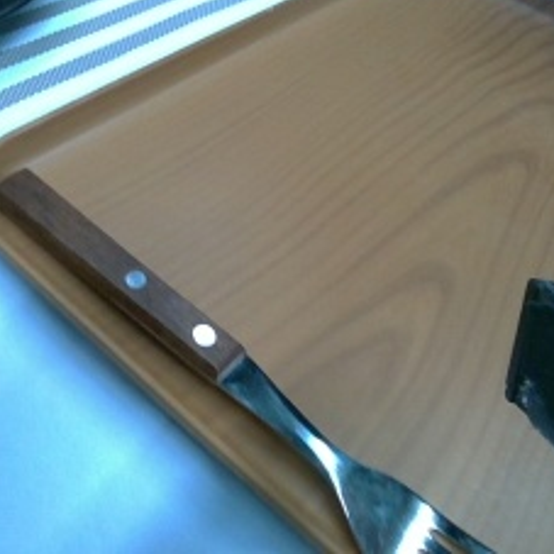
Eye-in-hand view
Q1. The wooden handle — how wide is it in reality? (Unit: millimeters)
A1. 14 mm

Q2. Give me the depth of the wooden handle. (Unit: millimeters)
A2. 176 mm

